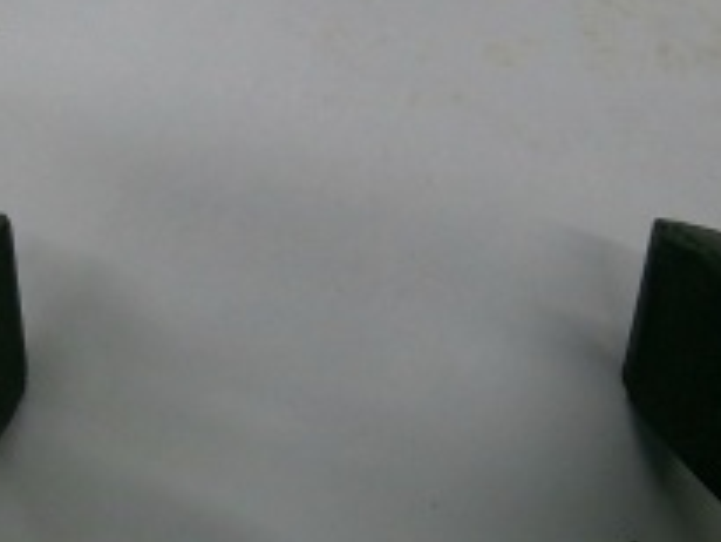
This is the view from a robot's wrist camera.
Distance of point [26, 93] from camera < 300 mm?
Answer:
yes
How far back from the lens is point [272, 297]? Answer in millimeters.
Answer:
115 mm
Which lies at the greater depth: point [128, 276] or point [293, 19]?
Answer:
point [293, 19]
